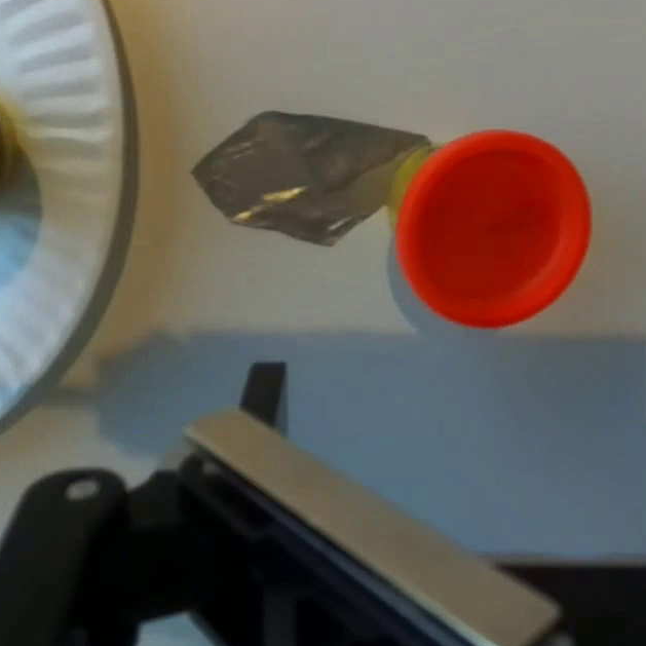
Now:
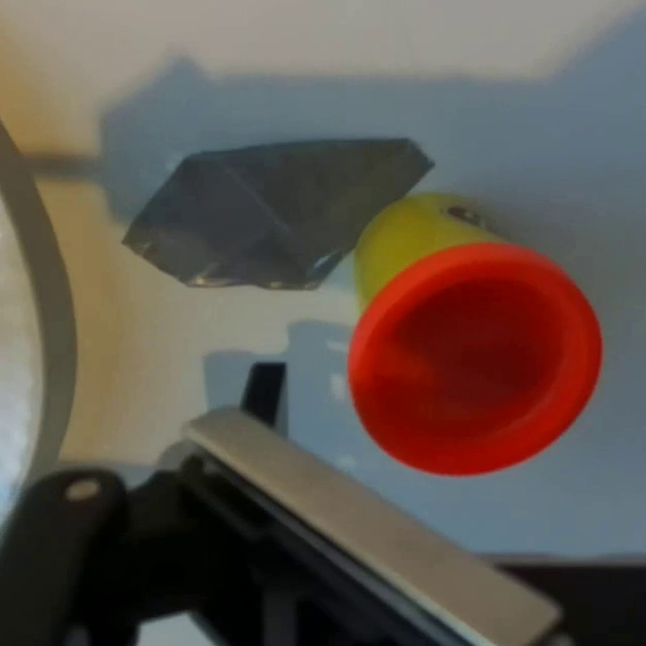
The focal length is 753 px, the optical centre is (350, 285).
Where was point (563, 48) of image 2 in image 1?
[547, 92]
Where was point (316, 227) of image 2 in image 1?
[344, 193]
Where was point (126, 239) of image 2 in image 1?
[194, 170]
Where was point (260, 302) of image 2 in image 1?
[286, 248]
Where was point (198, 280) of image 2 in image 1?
[240, 219]
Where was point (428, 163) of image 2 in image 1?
hidden
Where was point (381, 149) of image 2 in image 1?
[405, 140]
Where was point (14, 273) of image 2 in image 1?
[109, 167]
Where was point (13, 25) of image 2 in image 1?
out of view
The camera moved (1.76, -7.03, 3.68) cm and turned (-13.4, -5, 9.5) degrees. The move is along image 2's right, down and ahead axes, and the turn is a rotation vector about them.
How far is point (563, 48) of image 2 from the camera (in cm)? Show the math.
Match in image 1: (547, 92)
Lens distortion: small
With the camera's turn undone = (547, 92) rotated by (13.4, 5, -9.5) degrees = (588, -161)
Parallax in y = -161 - 48 = -209 px
Pixels from centre = -161 - 285 = -446 px
Depth = (focal length * move down - pixels from centre * move ahead) / parallax = (753 * (-7.03) - (-446) * 3.68) / (-209) = (-5293.59 - (-1641.28)) / (-209) = -3652.31 / (-209) = 17.5 cm
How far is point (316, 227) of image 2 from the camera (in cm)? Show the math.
Match in image 1: (344, 193)
Lens distortion: small
With the camera's turn undone = (344, 193) rotated by (13.4, 5, -9.5) degrees = (380, 3)
Parallax in y = 3 - 227 = -224 px
Pixels from centre = 3 - 285 = -282 px
Depth = (focal length * move down - pixels from centre * move ahead) / parallax = (753 * (-7.03) - (-282) * 3.68) / (-224) = (-5293.59 - (-1037.76)) / (-224) = -4255.83 / (-224) = 19.0 cm
